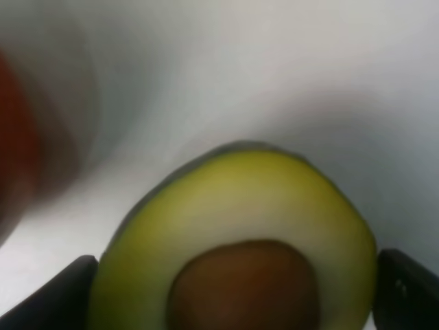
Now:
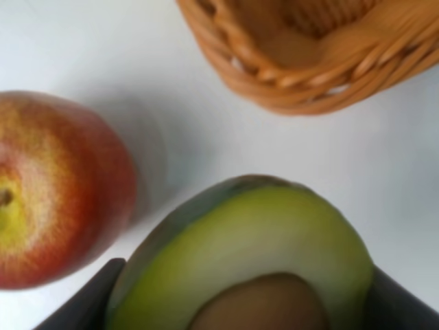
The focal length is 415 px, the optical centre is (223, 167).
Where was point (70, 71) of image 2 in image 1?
out of view
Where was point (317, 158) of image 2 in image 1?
[349, 82]
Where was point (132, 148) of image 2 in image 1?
[46, 86]
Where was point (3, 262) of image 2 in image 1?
out of view
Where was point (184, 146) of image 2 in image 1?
[131, 77]
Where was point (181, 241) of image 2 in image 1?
moved
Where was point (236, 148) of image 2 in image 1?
[215, 74]
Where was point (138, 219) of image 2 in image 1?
[74, 197]
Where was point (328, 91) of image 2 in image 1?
out of view
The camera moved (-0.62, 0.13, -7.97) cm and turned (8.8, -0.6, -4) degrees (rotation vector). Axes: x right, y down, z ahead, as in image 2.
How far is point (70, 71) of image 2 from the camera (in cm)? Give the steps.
Same point in image 1: out of view, so can't triangulate
Depth ≈ 21.8 cm
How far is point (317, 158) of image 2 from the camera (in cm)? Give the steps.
Same point in image 1: (349, 82)
Lens distortion: small
With the camera's turn undone = (349, 82) rotated by (-8.8, 0.6, 4) degrees = (355, 156)
Parallax in x = 355 - 317 = 38 px
Pixels from centre = 355 - 223 = 132 px
Depth = (focal length × move right - pixels from centre × move ahead) / parallax = (415 × (-0.62) - 132 × (-7.97)) / 38 = (-257.3 - (-1052.04)) / 38 = 794.74 / 38 = 20.9 cm
